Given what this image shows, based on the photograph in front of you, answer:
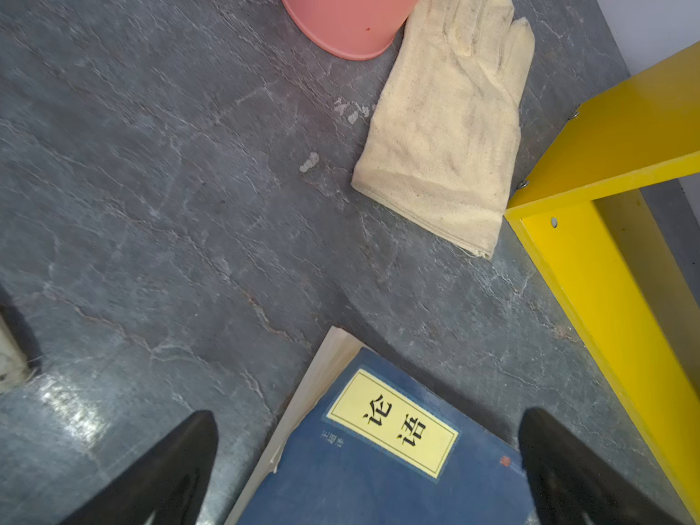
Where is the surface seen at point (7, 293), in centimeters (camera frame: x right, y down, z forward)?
(-14.9, 1.3, 14.0)

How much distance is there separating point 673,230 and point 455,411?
436mm

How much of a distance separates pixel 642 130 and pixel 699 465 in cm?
40.1

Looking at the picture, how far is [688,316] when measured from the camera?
0.38 meters

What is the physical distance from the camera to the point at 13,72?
147 mm

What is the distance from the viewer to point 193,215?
0.17 m

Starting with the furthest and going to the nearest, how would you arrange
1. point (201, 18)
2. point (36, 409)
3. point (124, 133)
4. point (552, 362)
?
1. point (552, 362)
2. point (201, 18)
3. point (124, 133)
4. point (36, 409)

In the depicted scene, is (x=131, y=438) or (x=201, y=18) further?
(x=201, y=18)

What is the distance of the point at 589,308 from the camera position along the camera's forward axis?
11.55 inches

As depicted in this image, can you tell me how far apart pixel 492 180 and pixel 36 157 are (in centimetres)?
28.9

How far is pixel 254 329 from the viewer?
0.18 metres

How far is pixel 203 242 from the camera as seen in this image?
0.567 ft

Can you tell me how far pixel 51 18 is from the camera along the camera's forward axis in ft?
0.51

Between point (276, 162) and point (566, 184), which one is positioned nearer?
point (276, 162)

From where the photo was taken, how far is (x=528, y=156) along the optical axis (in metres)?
0.29

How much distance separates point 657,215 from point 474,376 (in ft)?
1.18

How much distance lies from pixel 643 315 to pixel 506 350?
212 mm

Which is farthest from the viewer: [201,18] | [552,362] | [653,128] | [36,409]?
[552,362]

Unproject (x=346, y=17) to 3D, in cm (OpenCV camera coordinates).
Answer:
(-0.2, -14.2, 18.7)

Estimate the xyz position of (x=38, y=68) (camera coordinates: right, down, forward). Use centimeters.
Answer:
(-14.9, -8.7, 15.1)

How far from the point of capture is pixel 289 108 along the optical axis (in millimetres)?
200
